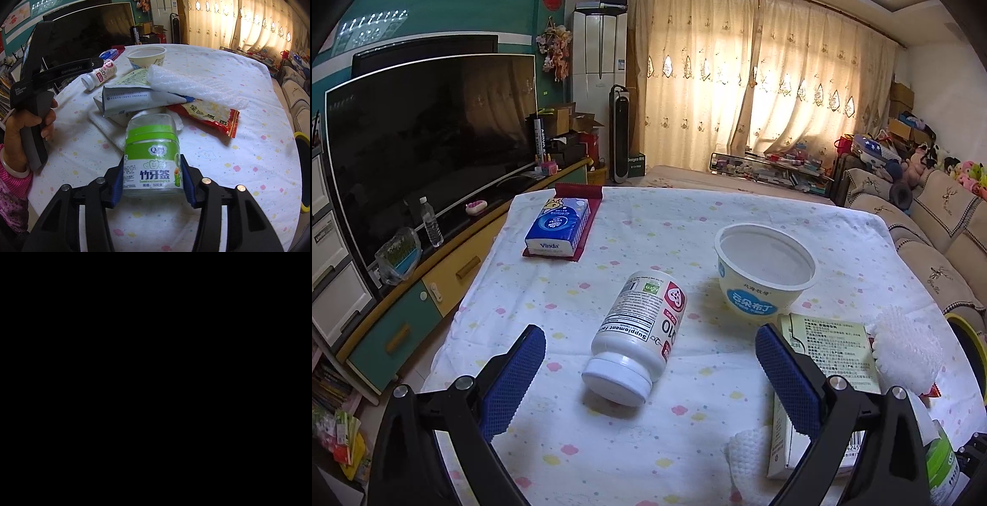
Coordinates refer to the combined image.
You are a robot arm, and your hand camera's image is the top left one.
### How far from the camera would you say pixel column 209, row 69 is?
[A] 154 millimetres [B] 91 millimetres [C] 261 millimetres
C

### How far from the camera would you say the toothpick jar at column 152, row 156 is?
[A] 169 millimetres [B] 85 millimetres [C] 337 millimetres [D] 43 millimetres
B

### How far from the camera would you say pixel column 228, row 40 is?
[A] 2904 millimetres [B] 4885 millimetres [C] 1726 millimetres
C

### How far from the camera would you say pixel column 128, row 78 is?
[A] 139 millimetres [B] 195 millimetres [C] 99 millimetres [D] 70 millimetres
B

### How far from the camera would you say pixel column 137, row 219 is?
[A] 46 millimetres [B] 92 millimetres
B

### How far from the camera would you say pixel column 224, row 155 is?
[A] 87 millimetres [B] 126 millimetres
B

